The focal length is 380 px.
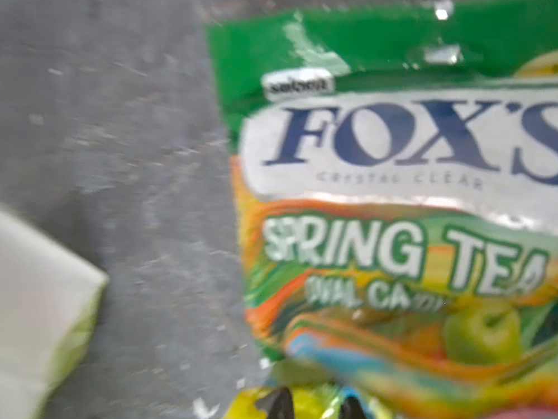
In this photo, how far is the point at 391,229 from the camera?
0.081 meters

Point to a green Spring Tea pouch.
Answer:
(441,210)

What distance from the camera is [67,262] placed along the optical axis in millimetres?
183

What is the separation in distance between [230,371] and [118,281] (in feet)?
0.230

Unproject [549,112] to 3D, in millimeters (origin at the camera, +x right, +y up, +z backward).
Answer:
(55, 18, -70)

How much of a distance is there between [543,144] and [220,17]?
0.409ft

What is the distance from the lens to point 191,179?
164mm

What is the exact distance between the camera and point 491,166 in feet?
0.239

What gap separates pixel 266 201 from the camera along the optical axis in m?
0.098

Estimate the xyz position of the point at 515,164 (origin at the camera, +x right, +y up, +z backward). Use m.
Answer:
(0.048, 0.009, -0.071)

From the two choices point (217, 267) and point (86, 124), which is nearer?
point (217, 267)

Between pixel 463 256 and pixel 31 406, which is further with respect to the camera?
pixel 31 406

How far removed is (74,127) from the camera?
0.195 m

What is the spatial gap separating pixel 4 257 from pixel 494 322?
0.592ft

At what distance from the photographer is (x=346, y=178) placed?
87 millimetres

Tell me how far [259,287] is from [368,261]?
0.034 metres

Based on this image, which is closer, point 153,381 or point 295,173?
point 295,173

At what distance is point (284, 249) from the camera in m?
0.096
